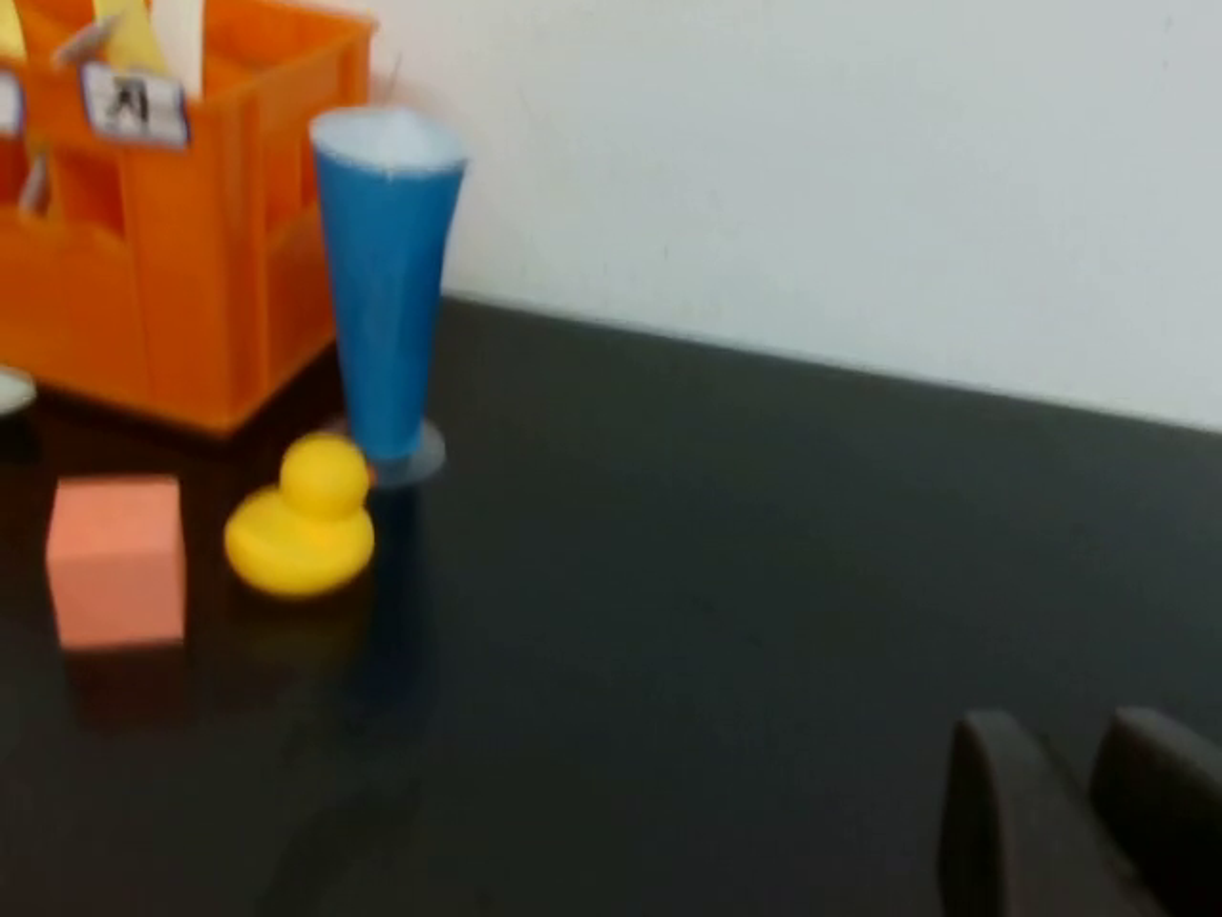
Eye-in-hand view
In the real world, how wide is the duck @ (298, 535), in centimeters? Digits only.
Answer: 5.5
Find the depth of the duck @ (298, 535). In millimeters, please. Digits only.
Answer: 391
